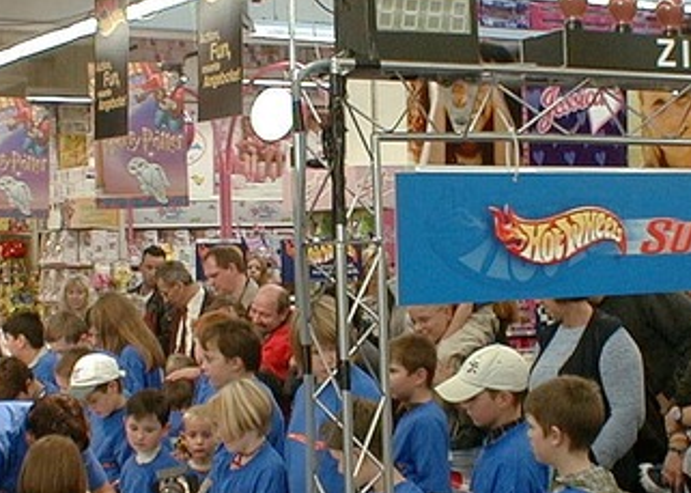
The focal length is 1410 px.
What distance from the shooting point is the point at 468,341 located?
7.38 metres

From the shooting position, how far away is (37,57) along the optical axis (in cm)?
2132

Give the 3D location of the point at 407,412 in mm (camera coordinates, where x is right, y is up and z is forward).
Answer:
(236, -628, 5306)

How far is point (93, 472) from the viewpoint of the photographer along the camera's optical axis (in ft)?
17.3

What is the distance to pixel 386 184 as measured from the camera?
4.06 metres

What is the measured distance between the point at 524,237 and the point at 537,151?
5.87 feet

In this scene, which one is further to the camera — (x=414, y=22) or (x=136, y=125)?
(x=136, y=125)

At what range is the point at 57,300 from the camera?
1603 centimetres

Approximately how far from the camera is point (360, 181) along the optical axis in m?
7.95

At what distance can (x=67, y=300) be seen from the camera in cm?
1067

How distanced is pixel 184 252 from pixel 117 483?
34.8 ft

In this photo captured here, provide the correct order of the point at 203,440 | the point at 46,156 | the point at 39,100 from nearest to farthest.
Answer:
1. the point at 203,440
2. the point at 46,156
3. the point at 39,100

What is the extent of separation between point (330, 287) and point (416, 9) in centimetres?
115

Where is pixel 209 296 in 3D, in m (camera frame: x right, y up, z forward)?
(-0.93, -0.34, 9.64)

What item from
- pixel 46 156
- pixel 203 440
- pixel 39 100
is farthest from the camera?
pixel 39 100

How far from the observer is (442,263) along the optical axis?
3.72 metres

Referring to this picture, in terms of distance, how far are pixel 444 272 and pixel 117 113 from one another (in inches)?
311

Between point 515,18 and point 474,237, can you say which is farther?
point 515,18

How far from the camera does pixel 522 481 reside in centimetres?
477

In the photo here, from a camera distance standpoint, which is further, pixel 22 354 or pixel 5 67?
pixel 5 67

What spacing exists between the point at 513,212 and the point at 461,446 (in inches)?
105

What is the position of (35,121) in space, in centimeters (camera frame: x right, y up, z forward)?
(-353, 142, 1601)

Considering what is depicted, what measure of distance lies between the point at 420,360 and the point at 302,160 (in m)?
1.65
